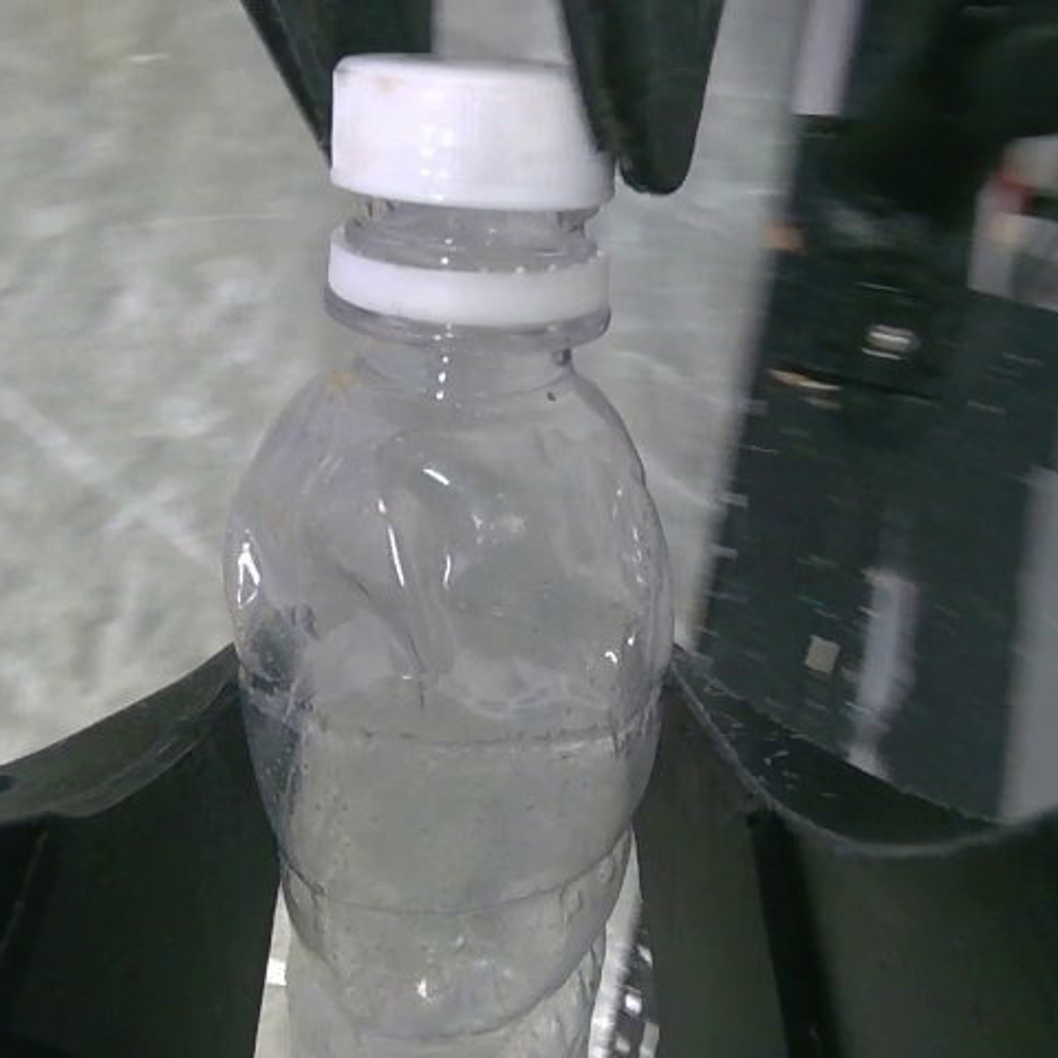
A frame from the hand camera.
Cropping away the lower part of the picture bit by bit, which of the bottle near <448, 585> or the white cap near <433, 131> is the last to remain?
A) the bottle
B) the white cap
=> B)
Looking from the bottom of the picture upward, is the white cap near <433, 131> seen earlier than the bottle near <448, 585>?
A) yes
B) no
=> B)
